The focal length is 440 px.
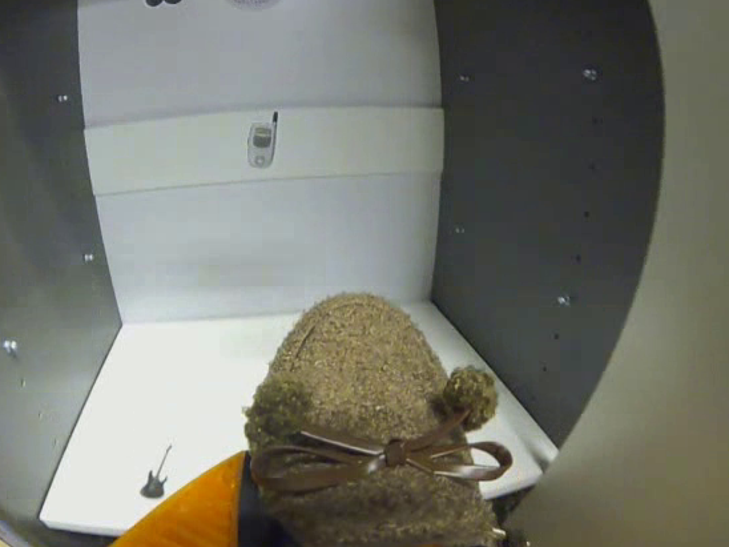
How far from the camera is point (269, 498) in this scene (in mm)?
103

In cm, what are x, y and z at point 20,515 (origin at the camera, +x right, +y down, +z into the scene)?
(-17.9, 16.0, 14.7)

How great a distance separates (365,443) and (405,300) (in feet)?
1.208

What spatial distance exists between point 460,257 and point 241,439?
26.5 cm

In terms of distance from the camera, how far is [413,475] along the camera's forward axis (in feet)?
0.360

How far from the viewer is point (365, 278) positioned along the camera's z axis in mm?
460

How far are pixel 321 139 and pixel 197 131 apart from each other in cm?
11.3

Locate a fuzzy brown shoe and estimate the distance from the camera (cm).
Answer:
(366,402), 13.9 cm

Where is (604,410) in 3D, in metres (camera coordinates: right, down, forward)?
(0.135, 0.083, 0.201)

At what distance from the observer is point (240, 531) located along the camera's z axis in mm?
85

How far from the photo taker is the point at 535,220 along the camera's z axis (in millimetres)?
289

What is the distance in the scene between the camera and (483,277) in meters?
0.369

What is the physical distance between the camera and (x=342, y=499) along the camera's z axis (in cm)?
10.1

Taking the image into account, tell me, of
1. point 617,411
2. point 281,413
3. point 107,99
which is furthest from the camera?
point 107,99

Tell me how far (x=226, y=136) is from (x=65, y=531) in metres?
0.391

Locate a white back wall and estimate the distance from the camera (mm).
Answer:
(262, 242), 413 mm

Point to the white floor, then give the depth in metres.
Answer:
(154, 394), 0.304 metres

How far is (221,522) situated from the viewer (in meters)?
0.088

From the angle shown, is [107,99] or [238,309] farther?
[238,309]

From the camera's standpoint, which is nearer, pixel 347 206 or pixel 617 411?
pixel 617 411
